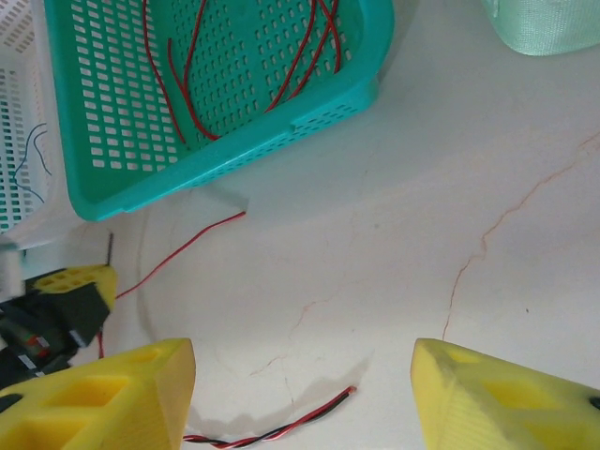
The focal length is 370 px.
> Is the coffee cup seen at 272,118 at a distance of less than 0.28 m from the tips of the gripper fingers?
No coffee cup in this image.
